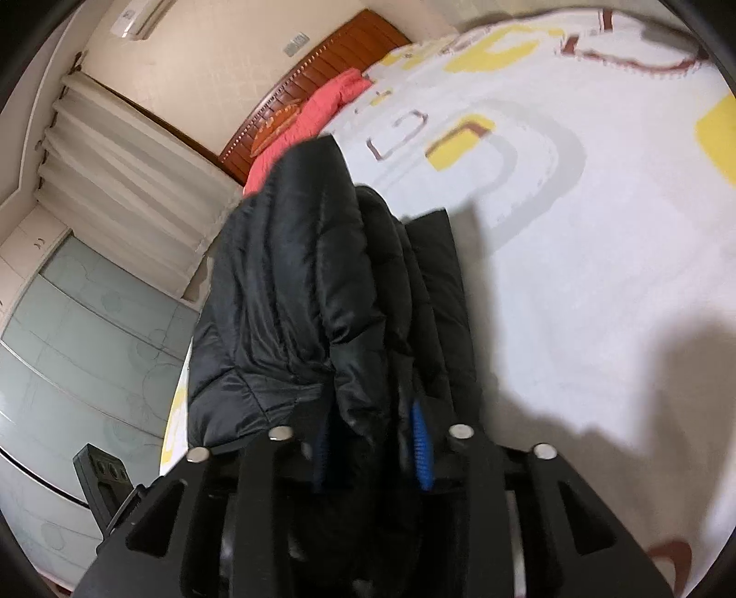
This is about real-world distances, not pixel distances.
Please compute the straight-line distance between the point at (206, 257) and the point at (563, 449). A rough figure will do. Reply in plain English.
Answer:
From the point at (206, 257) to the point at (563, 449) it is 235cm.
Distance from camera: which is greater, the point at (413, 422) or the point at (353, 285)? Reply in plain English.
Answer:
Of the point at (413, 422) and the point at (353, 285), the camera is farther from the point at (353, 285).
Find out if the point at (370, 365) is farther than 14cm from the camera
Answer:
No.
